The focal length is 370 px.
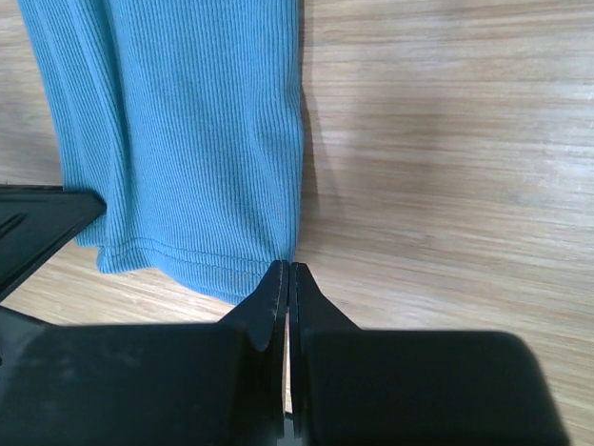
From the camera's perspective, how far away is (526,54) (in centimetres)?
10.7

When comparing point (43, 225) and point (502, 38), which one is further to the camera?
point (43, 225)

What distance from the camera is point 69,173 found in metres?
0.20

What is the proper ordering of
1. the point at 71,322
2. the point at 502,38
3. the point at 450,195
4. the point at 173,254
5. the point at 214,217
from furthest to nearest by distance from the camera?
the point at 71,322, the point at 173,254, the point at 214,217, the point at 450,195, the point at 502,38

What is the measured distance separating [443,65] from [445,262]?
0.235 ft

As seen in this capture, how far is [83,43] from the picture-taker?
162mm

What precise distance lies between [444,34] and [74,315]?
0.30 m

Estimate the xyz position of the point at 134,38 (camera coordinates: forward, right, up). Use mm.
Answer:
(150, -66, 75)

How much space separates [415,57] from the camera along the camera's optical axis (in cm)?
11.9

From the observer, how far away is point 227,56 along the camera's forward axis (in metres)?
0.14

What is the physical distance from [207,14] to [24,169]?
0.565 feet

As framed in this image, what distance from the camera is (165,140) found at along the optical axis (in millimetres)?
161

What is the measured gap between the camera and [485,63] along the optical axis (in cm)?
11.2

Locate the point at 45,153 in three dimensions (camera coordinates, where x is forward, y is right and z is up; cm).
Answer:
(21.6, -14.8, 4.0)

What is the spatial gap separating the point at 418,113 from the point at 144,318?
0.21m

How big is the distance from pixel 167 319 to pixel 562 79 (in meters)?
0.23

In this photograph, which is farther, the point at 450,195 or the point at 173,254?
the point at 173,254

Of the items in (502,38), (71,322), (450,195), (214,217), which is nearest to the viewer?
(502,38)

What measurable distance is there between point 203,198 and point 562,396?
0.17 m

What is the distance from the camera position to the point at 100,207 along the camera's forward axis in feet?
0.66

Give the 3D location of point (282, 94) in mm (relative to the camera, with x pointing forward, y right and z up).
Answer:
(135, -5, 46)

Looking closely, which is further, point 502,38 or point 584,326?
point 584,326

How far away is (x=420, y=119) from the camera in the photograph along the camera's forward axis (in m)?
0.13
